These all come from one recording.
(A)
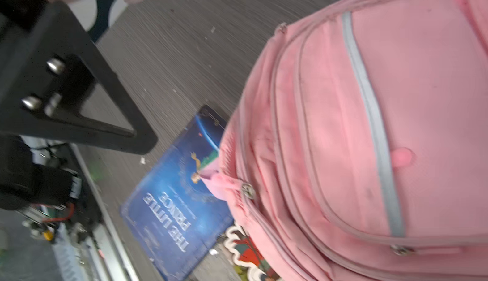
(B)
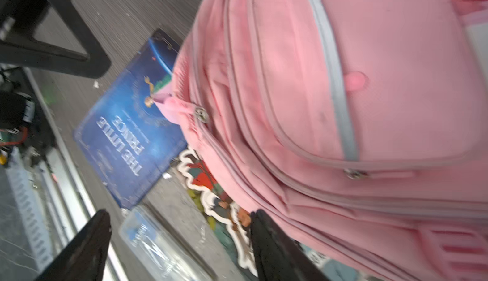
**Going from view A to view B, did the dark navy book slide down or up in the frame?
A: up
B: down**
A

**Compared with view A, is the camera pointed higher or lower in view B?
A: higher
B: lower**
B

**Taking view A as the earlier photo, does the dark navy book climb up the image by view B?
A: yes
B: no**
A

